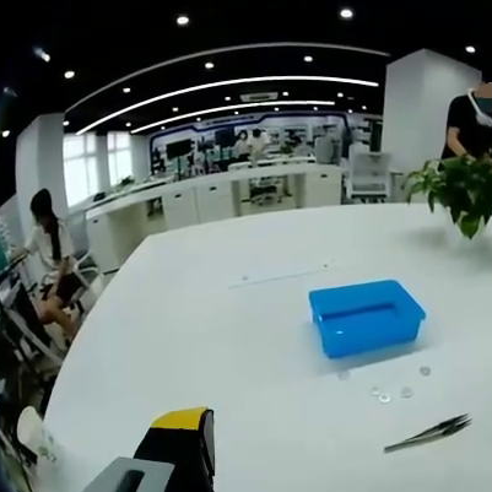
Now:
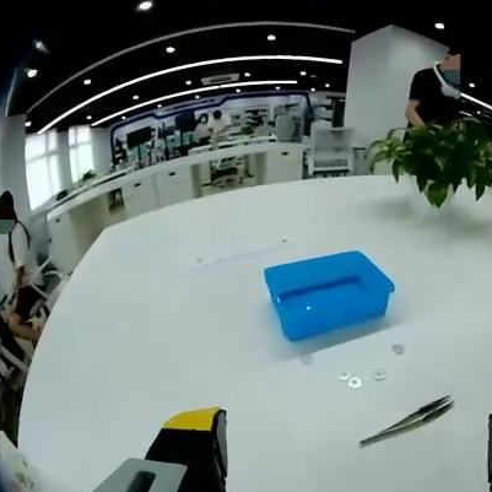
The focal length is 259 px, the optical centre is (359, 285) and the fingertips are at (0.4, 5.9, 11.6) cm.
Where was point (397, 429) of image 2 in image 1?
[418, 440]
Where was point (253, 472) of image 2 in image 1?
[283, 472]
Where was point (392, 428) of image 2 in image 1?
[413, 438]
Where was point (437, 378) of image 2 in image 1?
[461, 398]
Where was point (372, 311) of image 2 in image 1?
[404, 335]
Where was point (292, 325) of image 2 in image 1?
[332, 344]
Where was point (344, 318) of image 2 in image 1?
[378, 340]
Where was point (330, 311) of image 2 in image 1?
[366, 333]
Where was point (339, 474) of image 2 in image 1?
[363, 476]
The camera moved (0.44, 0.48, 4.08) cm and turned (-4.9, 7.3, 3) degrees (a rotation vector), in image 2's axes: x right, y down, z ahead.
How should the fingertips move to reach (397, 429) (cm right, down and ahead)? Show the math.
Match in image 1: (418, 440)
Lens distortion: too large to triangulate
Depth ≈ 25.0 cm
Right of the camera ≈ 4.1 cm
Down from the camera ≈ 15.7 cm
From the fingertips = (right, down, depth) - fingertips = (4.1, 15.7, 25.0) - (0.4, 5.9, 11.6) = (3.7, 9.8, 13.4) cm
If I closed now, would that point be between the fingertips? no
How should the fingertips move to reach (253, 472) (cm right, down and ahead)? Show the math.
Match in image 1: (283, 472)
Lens distortion: too large to triangulate
Depth ≈ 19.2 cm
Right of the camera ≈ -10.6 cm
Down from the camera ≈ 18.6 cm
From the fingertips = (right, down, depth) - fingertips = (-10.6, 18.6, 19.2) - (0.4, 5.9, 11.6) = (-11.0, 12.7, 7.6) cm
If I closed now, would that point be between the fingertips? no
